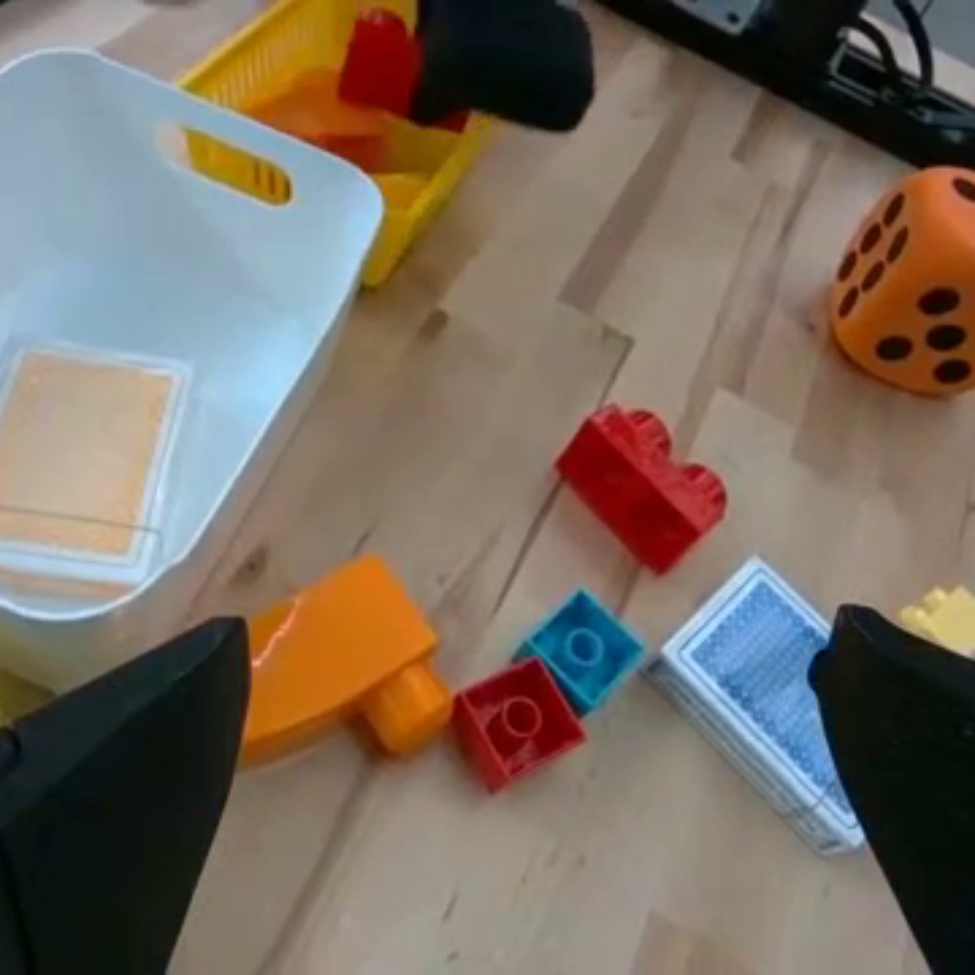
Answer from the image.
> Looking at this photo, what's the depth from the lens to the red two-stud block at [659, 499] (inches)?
Around 13.1 inches
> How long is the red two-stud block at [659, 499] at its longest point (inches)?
Around 2.4 inches
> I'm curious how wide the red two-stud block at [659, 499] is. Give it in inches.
Around 1.5 inches
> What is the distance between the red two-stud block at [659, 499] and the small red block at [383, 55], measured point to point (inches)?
Around 9.9 inches
